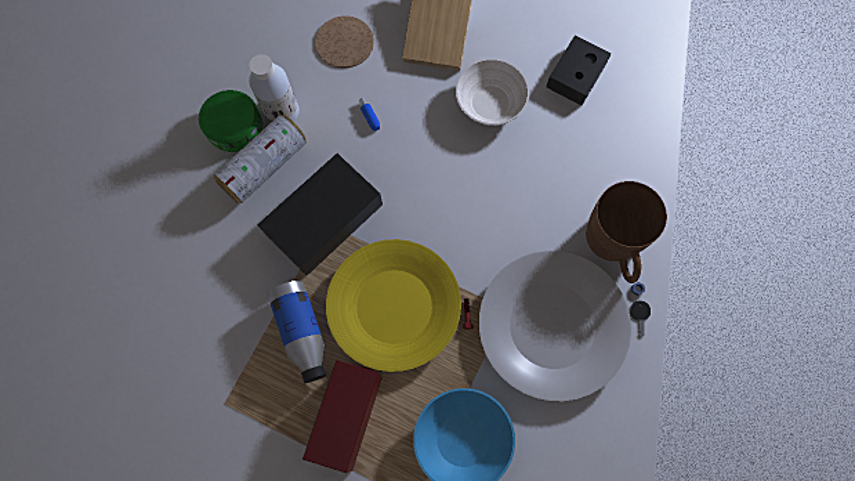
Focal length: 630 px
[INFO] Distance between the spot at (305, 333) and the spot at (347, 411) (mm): 117
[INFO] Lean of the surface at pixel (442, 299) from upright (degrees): 63
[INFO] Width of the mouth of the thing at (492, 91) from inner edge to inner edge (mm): 103
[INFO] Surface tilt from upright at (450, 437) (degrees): 90
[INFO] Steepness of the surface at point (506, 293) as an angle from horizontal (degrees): 23
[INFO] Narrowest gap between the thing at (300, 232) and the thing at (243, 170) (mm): 50
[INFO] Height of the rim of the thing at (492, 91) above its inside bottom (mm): 32
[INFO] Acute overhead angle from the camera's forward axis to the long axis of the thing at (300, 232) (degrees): 46
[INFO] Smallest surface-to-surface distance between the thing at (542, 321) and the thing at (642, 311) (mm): 22
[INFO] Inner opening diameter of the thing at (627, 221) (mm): 90
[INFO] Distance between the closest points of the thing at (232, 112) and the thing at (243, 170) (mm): 11
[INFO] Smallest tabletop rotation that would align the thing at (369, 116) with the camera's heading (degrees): 26
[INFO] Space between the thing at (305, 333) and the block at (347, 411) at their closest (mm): 13
